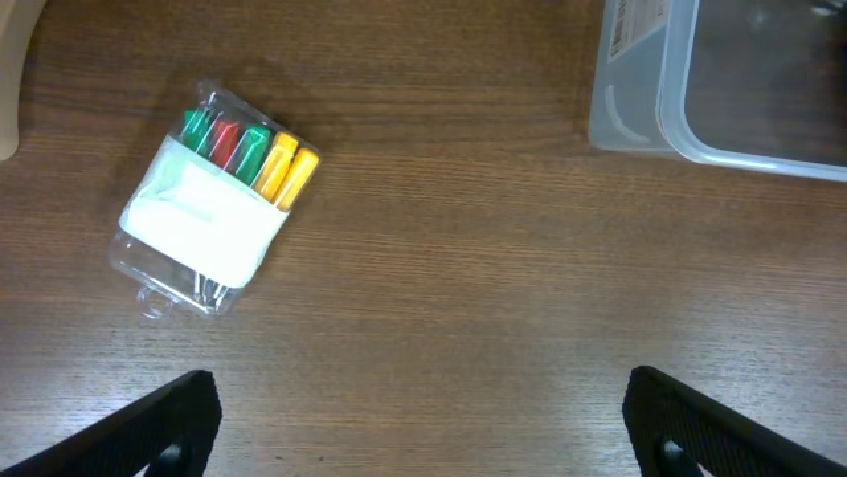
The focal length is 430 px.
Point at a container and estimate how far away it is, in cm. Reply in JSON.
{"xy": [230, 171], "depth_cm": 21.8}
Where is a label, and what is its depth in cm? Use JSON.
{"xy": [630, 21], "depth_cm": 20.7}
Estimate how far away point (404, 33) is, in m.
0.235
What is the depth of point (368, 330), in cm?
25.6
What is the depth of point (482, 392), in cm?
26.4
